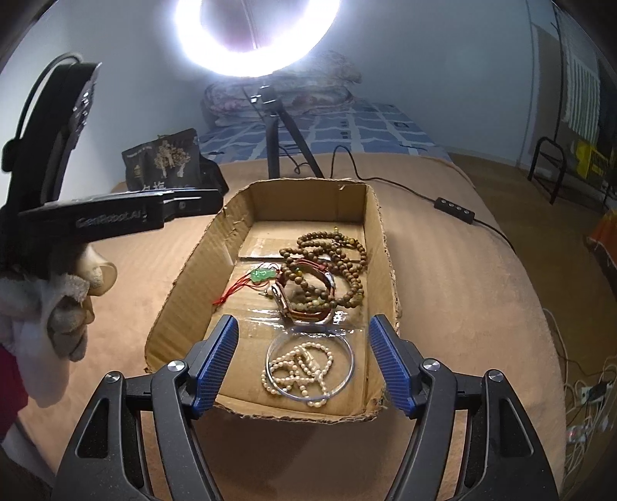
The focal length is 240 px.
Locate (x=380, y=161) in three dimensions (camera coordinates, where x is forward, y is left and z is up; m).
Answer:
(0.473, -0.167, 0.208)

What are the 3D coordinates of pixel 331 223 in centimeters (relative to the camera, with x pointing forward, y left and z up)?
(31.9, -3.8, 4.4)

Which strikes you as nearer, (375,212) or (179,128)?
(375,212)

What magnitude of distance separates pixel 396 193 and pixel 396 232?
0.111 meters

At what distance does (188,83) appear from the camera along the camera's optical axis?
81.3 cm

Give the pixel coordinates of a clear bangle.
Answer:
(349, 370)

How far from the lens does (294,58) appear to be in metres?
0.235

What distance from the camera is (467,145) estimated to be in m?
1.298

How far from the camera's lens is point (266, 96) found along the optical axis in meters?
0.296

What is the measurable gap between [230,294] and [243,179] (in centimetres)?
30.6

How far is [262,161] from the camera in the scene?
1.755ft

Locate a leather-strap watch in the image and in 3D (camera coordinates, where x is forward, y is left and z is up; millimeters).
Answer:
(284, 299), at (212, 18, -39)

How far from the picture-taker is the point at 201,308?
0.700ft

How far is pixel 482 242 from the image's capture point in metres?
0.267

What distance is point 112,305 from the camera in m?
0.255

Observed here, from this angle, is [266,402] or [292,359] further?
[292,359]

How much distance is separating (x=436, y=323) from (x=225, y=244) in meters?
0.244

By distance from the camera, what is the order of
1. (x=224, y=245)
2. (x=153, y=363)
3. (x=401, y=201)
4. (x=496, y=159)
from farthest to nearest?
(x=496, y=159)
(x=401, y=201)
(x=224, y=245)
(x=153, y=363)

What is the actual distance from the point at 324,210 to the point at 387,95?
141.8 centimetres
